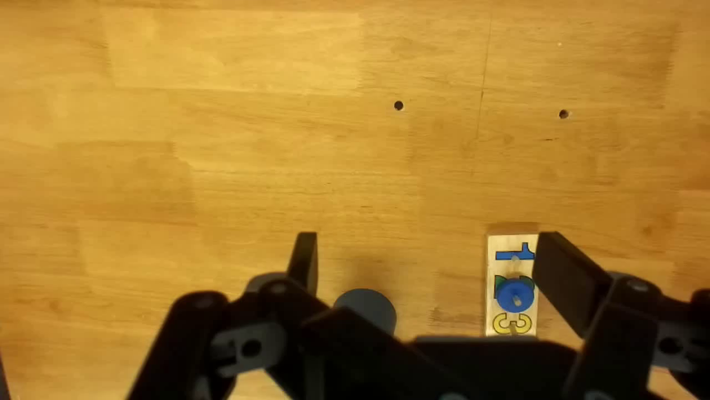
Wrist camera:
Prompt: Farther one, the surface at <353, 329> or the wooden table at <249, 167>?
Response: wooden table at <249, 167>

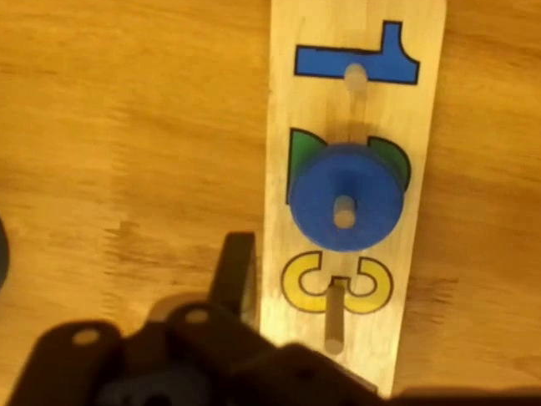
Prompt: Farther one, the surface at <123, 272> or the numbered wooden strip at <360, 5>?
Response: surface at <123, 272>

